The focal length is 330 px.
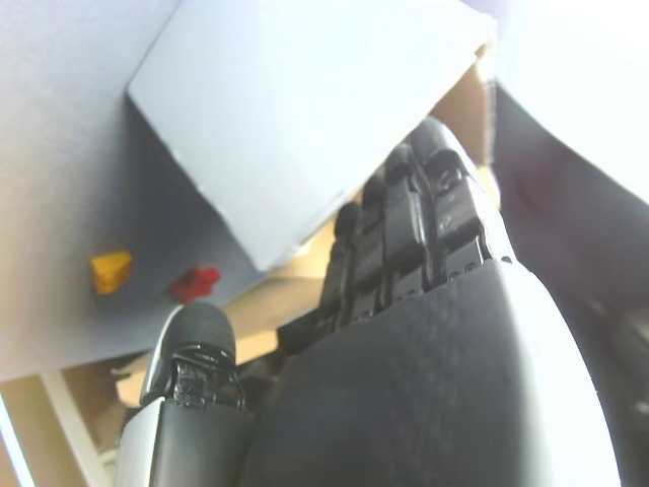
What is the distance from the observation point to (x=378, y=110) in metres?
0.14

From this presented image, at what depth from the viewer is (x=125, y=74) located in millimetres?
206

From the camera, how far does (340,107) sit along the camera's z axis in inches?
5.64

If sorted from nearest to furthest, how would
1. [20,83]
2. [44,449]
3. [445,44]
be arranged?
[445,44]
[20,83]
[44,449]

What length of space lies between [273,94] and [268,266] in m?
0.08

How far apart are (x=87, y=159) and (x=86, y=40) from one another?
0.269 feet

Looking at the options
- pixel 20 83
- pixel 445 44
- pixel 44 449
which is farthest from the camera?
pixel 44 449

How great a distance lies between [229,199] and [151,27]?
0.413 feet

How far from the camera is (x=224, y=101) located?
0.568 feet

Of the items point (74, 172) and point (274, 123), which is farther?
point (74, 172)

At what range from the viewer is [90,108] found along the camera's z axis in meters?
0.21

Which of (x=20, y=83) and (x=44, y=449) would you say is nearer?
(x=20, y=83)

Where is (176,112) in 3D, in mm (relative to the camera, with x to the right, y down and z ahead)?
(-96, -83, 188)

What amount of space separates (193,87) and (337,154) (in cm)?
10.5

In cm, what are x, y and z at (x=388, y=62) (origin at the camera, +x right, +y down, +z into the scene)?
(1.7, -8.0, 13.6)

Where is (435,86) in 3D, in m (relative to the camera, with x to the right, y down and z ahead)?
(0.034, -0.066, 0.127)

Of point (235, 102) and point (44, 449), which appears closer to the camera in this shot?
point (235, 102)

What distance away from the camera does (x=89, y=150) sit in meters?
0.23

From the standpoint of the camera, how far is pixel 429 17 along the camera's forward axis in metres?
0.13

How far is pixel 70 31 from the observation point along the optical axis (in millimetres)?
173

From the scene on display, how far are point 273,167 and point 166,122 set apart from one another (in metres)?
0.09

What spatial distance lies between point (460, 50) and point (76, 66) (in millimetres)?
209

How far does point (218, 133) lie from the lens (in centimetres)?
17.3
